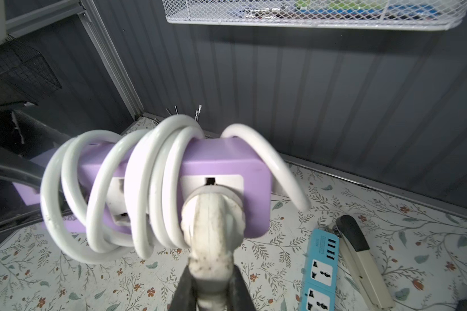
The stapler is roughly 0.051 m across.
Of the two, the plug and the stapler, the one nearest the camera is the plug.
